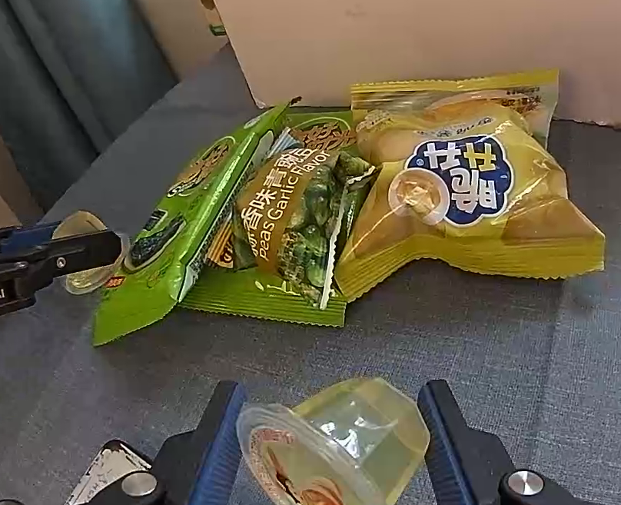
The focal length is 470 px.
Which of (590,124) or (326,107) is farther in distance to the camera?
(326,107)

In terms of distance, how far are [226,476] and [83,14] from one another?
0.699 meters

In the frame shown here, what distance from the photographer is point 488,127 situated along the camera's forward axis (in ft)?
0.559

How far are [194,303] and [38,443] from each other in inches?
4.04

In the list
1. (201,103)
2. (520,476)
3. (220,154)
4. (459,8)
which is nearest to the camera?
(520,476)

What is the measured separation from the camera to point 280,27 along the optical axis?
269 millimetres

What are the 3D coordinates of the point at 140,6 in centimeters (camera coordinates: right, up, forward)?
(-27.8, 40.0, 65.9)

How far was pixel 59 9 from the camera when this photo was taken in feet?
1.814

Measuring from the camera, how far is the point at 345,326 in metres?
0.180

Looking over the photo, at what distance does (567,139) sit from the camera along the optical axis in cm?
21.8

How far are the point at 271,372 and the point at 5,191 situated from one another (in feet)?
3.271

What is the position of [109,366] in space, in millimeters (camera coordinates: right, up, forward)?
(-93, -52, 201)

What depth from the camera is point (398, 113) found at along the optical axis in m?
0.214

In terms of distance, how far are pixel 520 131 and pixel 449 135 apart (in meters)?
0.029

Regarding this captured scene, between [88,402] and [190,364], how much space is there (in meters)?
0.055

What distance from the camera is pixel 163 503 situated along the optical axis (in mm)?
71

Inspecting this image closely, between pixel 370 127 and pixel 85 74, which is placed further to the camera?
pixel 85 74

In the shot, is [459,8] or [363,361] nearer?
[363,361]

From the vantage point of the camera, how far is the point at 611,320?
0.475 ft

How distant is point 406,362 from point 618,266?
0.094 m

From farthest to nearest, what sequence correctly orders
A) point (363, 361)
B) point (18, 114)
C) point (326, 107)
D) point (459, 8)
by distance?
point (18, 114)
point (326, 107)
point (459, 8)
point (363, 361)

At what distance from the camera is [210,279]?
0.205 metres

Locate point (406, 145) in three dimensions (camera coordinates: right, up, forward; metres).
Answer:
(0.036, 0.041, 0.174)
